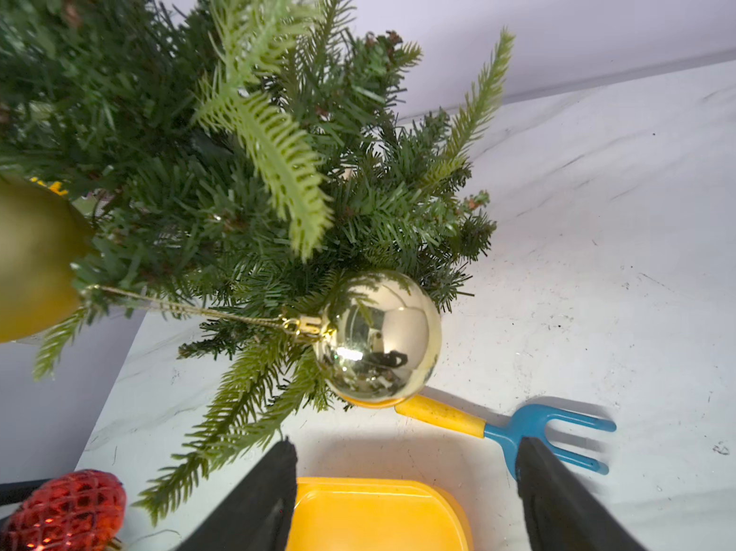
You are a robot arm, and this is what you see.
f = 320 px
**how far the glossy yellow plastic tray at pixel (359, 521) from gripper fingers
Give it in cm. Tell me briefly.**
The glossy yellow plastic tray is 32.9cm away.

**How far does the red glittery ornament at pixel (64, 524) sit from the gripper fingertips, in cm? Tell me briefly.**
That's about 24.9cm.

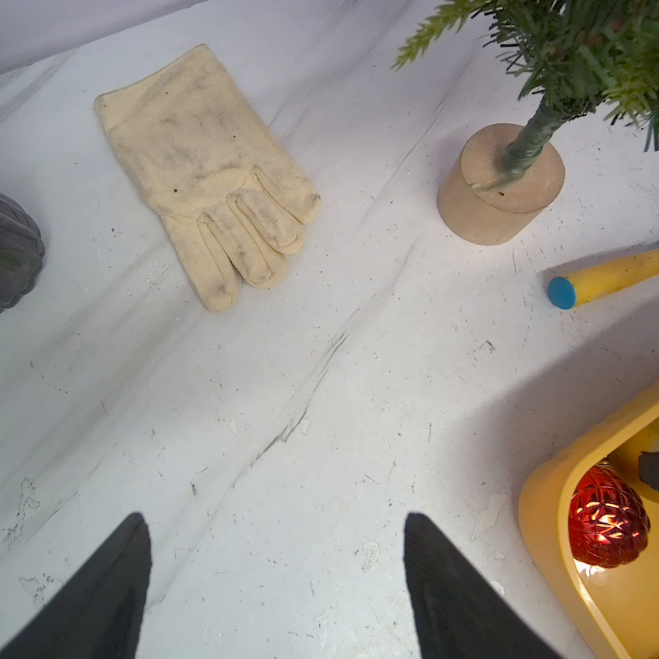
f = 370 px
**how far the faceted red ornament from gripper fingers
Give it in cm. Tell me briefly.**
The faceted red ornament is 24.3cm away.

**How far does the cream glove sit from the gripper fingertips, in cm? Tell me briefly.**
That's about 30.7cm.

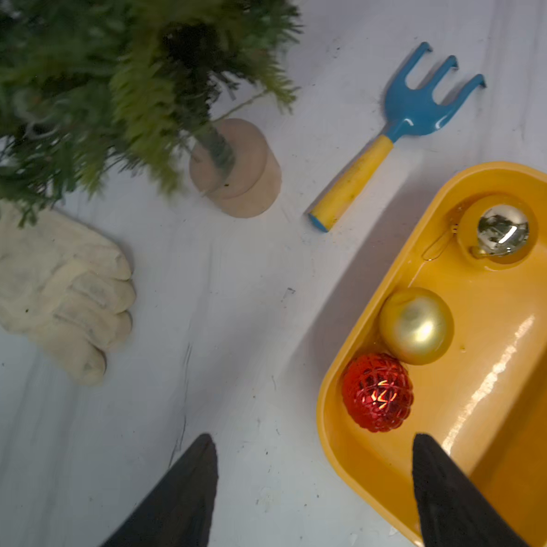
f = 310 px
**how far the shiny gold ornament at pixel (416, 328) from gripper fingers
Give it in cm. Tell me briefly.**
The shiny gold ornament at pixel (416, 328) is 15.8cm away.

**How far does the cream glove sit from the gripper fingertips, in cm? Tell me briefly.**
That's about 40.4cm.

